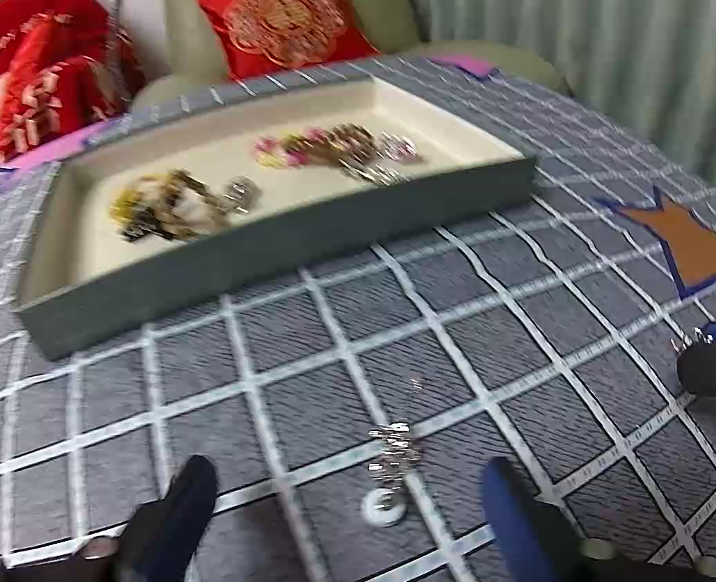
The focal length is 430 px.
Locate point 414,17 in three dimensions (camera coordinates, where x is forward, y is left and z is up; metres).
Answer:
(1.220, -0.190, 0.925)

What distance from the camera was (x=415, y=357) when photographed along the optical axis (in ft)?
0.541

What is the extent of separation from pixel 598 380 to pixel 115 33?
100.1 cm

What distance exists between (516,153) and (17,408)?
30.6cm

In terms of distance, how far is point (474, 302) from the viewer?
0.187 meters

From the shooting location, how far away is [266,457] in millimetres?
134

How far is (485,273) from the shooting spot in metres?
0.202

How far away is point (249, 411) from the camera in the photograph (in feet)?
0.483

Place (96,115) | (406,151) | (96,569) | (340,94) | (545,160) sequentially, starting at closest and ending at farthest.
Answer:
(96,569) → (406,151) → (545,160) → (340,94) → (96,115)

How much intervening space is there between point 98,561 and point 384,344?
0.130 metres

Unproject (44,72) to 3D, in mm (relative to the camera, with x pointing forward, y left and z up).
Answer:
(657, 661, 504)

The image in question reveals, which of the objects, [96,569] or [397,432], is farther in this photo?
[397,432]

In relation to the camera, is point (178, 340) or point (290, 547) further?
point (178, 340)

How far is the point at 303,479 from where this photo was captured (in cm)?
12.8

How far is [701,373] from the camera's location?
0.114 metres

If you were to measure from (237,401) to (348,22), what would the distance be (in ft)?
3.834

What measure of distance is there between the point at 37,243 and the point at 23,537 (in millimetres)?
162

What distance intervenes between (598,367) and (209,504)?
0.155 m

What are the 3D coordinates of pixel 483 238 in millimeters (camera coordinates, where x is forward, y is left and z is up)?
(222, -67, 29)

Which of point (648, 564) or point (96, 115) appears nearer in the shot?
point (648, 564)

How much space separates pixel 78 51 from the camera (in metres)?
0.940

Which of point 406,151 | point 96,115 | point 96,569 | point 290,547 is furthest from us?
point 96,115

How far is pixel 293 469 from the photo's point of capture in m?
0.131
